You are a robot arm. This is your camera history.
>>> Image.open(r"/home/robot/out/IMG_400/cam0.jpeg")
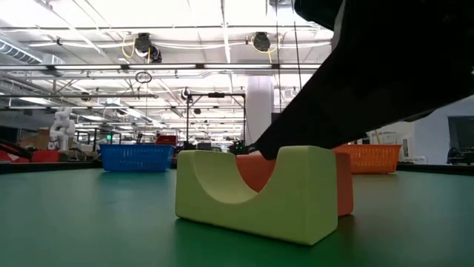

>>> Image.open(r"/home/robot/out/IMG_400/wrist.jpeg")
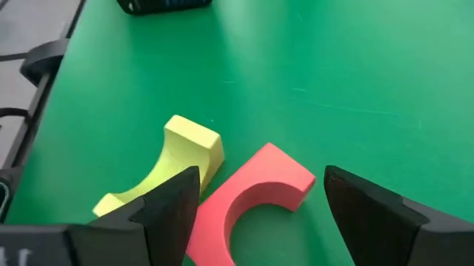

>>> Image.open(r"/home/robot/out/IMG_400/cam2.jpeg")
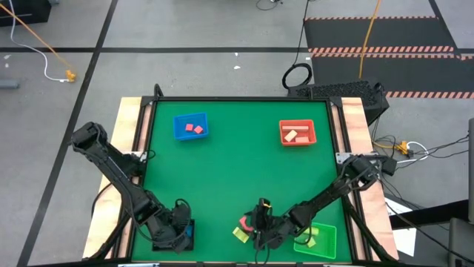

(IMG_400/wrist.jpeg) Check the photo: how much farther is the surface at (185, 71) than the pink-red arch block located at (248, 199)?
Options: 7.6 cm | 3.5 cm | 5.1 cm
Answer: 7.6 cm
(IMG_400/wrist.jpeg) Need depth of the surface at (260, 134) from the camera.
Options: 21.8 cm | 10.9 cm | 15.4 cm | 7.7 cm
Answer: 15.4 cm
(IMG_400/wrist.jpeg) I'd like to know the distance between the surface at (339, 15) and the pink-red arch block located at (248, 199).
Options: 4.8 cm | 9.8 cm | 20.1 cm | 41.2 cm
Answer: 20.1 cm
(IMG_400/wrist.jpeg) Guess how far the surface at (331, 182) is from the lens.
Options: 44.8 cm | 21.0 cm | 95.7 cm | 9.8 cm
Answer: 9.8 cm
